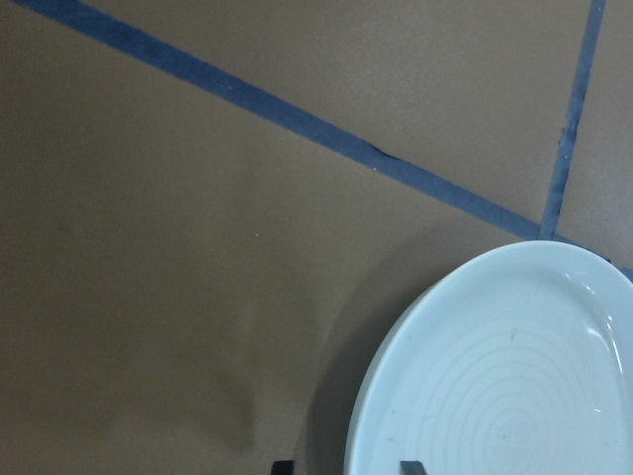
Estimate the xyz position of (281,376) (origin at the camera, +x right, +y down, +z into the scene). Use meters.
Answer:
(-0.014, 0.054, 0.180)

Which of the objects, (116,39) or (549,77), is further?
(549,77)

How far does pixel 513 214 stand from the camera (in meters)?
0.23

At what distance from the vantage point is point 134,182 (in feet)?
0.53

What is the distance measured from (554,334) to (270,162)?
164 mm

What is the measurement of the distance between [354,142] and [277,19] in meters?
0.06

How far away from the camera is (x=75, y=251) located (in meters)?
0.15

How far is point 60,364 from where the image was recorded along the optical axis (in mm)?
152

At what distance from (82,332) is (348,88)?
0.14 meters

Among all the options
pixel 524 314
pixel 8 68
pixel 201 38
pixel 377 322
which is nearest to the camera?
pixel 8 68

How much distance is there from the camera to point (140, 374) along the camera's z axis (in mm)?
162

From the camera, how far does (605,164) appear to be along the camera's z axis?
0.25 meters

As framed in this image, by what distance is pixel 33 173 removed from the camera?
0.492 feet

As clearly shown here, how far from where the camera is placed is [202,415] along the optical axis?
0.17 meters

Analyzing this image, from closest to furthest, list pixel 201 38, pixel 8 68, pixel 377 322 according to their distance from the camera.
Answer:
pixel 8 68 → pixel 201 38 → pixel 377 322

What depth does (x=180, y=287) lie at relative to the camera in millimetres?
167

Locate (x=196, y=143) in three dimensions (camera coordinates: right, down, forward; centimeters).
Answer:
(-4.4, -3.5, 17.0)

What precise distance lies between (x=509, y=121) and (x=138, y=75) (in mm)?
170

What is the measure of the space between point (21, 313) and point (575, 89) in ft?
0.89

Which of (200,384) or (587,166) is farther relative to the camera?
(587,166)

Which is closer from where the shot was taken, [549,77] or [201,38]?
[201,38]

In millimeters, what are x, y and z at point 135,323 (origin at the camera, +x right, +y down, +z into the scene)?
(-63, 29, 161)

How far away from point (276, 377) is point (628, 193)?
0.22 m
